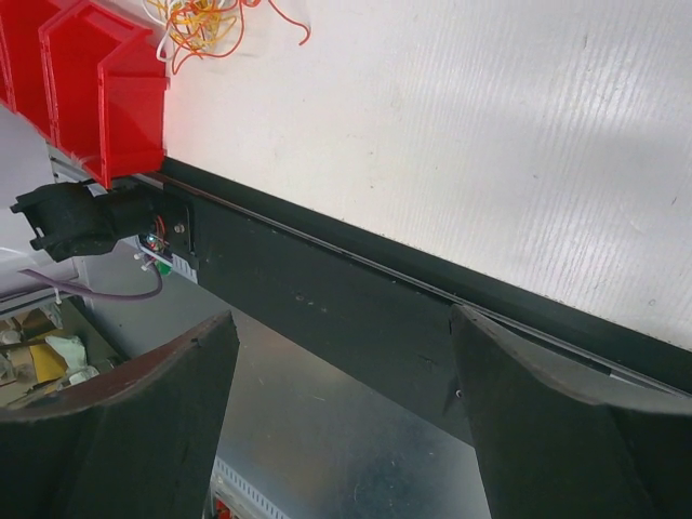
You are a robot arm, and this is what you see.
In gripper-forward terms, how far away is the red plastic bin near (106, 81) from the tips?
around 338 millimetres

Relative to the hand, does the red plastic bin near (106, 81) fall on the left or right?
left

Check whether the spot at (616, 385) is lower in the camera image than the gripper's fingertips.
yes

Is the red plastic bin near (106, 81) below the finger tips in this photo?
no

